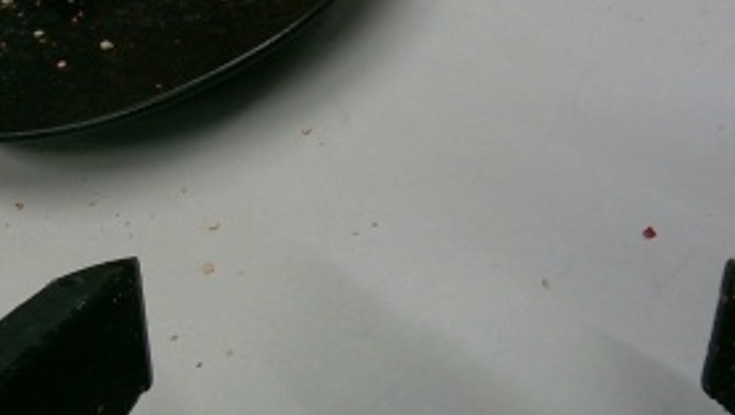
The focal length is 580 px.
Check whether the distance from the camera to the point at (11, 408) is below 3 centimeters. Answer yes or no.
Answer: no
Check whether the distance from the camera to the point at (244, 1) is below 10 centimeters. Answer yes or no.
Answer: no
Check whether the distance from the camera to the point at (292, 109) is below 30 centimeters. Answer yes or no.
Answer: yes
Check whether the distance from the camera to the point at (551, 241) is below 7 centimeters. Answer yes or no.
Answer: no
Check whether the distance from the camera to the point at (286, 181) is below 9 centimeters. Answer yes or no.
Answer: no
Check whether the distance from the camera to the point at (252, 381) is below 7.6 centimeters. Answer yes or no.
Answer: no
